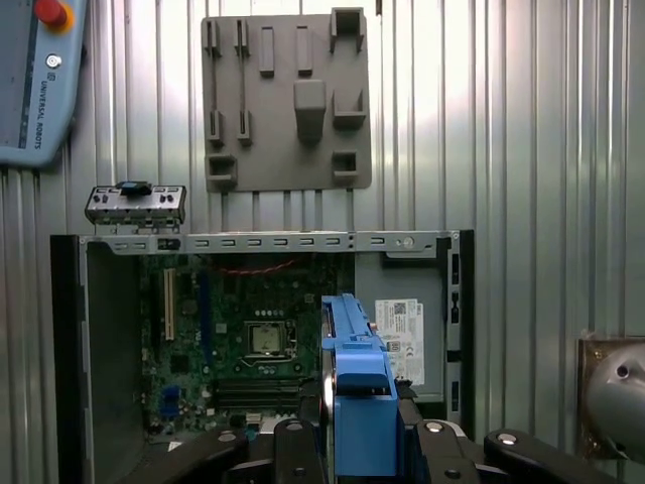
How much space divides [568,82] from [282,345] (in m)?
0.501

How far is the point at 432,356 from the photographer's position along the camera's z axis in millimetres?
356

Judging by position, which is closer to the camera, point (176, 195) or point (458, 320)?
point (458, 320)

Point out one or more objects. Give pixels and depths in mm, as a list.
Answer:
- motherboard (253, 344): 491 mm
- disk (358, 353): 146 mm

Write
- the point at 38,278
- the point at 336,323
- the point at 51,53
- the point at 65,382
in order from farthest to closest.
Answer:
the point at 38,278 → the point at 51,53 → the point at 65,382 → the point at 336,323

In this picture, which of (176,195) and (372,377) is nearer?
(372,377)

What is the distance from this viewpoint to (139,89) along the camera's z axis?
19.74 inches

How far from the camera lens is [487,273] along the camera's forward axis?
51.6 cm

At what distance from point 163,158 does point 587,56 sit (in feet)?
1.851

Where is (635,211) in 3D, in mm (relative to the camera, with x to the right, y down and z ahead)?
(414, -47, 521)

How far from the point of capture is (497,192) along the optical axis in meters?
0.514

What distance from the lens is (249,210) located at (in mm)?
508

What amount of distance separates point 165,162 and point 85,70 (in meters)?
0.154

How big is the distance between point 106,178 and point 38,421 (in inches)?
12.85

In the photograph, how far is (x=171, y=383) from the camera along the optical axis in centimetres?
49.3

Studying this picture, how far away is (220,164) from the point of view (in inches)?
18.87

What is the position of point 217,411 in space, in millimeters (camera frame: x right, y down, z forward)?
(-131, 205, 493)

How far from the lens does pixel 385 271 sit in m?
0.353
